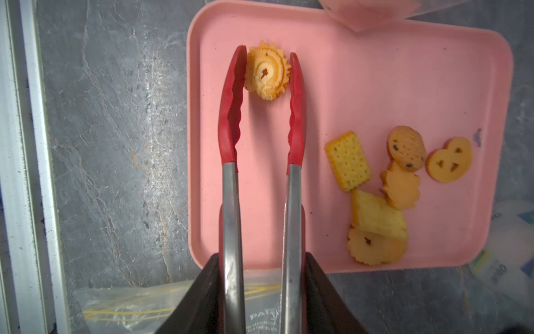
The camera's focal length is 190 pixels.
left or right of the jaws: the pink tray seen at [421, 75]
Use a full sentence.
For alignment with the pink tray seen at [421, 75], the direction of travel is right.
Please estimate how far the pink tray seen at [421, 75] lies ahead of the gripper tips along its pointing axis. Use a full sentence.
The approach depth from the fingertips to the pink tray seen at [421, 75] is about 13.9cm.
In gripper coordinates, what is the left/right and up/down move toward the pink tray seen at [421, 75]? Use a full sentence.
To line the gripper up with the pink tray seen at [421, 75] in its own frame, it should move 15.5cm right and 7.6cm up.
